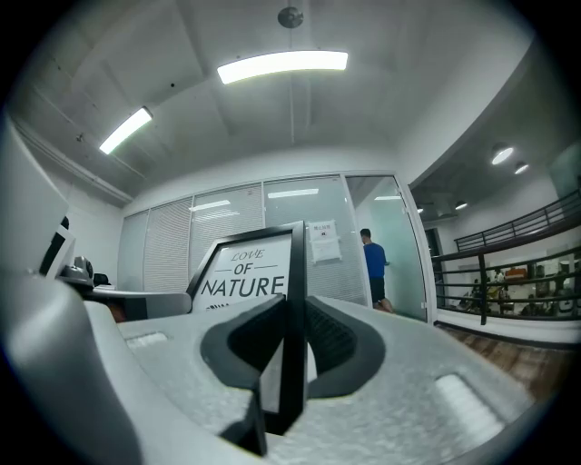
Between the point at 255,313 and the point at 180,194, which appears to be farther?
the point at 180,194

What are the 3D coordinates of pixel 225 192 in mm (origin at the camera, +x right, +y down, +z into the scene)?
(-1006, -552, 1932)

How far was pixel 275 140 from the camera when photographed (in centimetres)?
217.8

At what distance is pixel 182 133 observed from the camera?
6.458 feet

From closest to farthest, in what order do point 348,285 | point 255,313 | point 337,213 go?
point 255,313, point 348,285, point 337,213

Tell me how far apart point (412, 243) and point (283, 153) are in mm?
2531

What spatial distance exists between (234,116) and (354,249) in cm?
295.1

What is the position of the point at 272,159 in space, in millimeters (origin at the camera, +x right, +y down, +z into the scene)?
(-310, -1113, 2070)

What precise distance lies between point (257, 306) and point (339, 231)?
1.754 metres

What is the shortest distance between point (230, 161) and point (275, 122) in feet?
3.645

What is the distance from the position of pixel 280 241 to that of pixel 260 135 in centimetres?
273.7

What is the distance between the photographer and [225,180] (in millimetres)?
1993

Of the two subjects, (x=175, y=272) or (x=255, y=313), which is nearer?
(x=255, y=313)

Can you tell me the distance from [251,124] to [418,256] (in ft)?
11.749

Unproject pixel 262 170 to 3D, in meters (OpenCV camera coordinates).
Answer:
(-0.453, -0.902, 2.016)

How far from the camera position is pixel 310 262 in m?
1.619

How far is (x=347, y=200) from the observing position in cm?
183.6

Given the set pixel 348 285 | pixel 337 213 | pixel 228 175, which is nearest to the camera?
pixel 348 285

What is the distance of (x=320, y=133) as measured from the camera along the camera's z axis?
2.201 m

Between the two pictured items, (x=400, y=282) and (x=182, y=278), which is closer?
(x=182, y=278)

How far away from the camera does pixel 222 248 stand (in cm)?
17.1

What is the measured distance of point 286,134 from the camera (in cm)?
220.1

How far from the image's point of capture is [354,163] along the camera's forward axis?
202.2 cm
